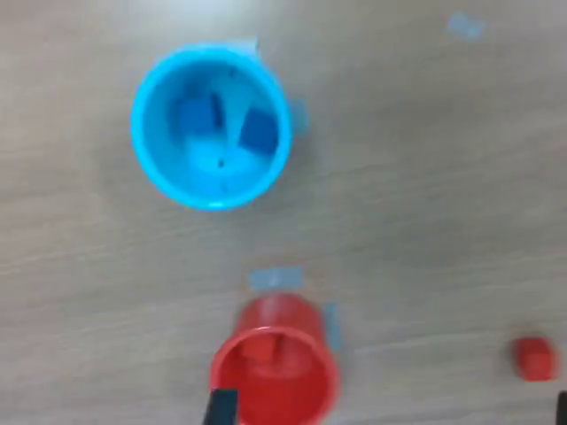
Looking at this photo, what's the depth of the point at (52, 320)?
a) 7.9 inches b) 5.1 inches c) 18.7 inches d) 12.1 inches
c

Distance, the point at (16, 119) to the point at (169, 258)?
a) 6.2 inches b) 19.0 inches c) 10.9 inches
a

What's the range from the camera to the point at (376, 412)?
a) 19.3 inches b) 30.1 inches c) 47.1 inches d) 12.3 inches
a

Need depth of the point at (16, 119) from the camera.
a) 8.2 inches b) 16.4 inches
b

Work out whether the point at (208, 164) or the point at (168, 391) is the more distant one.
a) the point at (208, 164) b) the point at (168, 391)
b

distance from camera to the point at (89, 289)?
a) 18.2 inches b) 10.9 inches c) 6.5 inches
a

